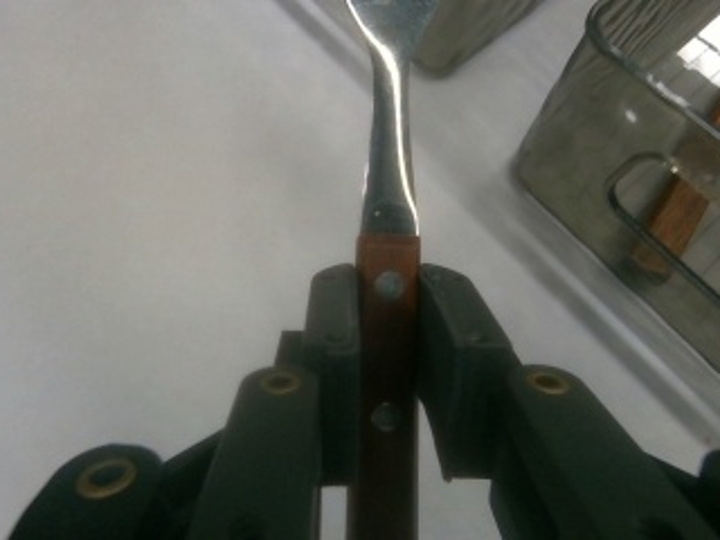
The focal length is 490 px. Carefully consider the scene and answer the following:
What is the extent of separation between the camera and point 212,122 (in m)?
0.204

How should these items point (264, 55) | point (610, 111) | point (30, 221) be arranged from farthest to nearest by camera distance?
point (264, 55) → point (30, 221) → point (610, 111)

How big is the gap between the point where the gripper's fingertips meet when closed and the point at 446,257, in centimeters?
8.2

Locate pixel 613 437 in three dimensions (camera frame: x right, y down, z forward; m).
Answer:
(0.030, 0.020, 0.058)

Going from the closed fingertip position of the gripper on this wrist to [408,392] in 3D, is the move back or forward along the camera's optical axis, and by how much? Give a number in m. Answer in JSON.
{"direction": "back", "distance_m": 0.024}

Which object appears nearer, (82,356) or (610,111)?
(610,111)

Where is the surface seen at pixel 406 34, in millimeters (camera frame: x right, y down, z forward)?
(8, -42, 88)

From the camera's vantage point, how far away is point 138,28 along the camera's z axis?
0.710 feet

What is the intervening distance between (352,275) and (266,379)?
29 millimetres

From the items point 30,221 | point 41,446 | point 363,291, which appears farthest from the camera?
point 30,221

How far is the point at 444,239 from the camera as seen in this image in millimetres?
191

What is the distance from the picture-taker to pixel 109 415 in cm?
17.1

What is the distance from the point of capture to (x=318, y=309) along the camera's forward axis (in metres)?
0.082

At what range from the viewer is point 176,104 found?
20.6 centimetres

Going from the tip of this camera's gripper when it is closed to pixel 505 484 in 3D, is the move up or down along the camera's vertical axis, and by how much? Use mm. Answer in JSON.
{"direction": "down", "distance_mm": 23}

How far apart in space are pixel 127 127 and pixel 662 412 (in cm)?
23.4

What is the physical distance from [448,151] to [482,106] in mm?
26

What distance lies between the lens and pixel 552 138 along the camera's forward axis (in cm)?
16.1

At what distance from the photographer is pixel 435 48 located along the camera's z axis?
0.634 ft

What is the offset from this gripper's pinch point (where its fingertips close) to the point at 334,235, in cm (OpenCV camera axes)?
(-1.5, -2.0, 7.8)

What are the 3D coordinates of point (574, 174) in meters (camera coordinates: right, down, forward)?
(0.071, -0.032, 0.164)

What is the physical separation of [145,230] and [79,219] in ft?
0.090

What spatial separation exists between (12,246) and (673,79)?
280 mm

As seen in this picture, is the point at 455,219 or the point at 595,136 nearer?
the point at 595,136

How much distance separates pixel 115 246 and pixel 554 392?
0.174 m

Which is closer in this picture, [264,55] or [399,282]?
[399,282]

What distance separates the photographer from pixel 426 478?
0.167 metres
